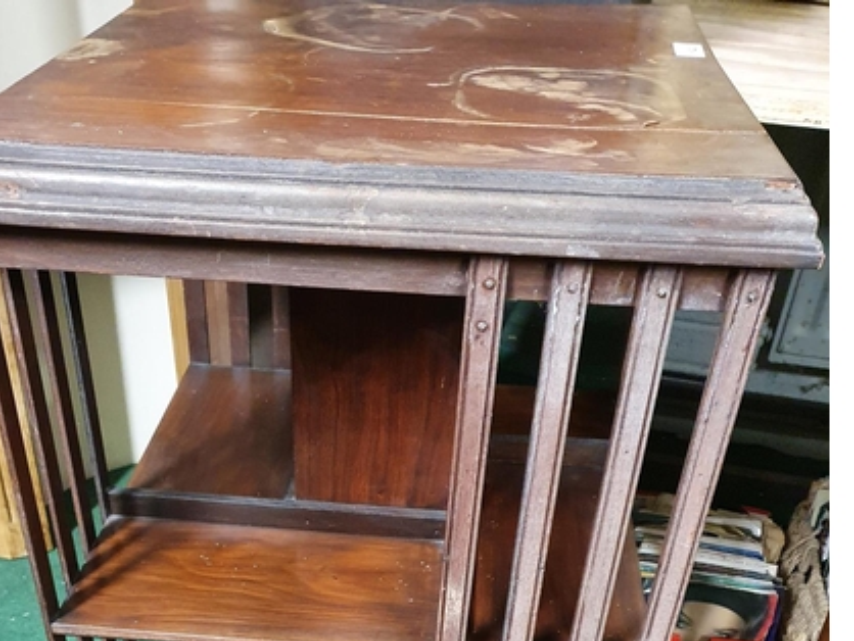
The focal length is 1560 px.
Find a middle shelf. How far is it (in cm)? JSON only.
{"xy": [327, 546], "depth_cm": 122.0}
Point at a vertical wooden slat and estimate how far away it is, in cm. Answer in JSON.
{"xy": [456, 558], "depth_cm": 108.0}
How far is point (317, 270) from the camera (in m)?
1.00
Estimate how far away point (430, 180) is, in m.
0.96
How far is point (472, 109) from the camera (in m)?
1.04
